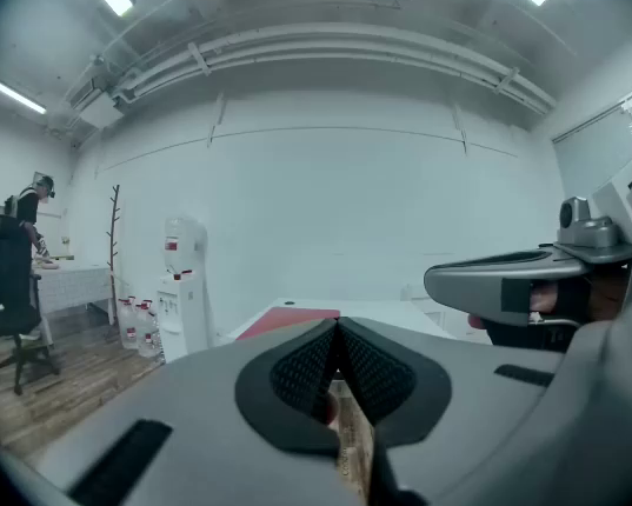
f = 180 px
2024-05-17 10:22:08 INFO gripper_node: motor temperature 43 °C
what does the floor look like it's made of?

it looks like wood or wood-style planks.

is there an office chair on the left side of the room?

yes, a black one

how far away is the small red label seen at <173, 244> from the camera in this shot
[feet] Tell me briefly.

4.0 feet or so.

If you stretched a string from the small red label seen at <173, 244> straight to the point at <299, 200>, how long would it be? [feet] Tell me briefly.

Roughly 3.5 feet in a straight line.

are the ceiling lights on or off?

the ceiling lights are on.

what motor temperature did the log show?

43 °C

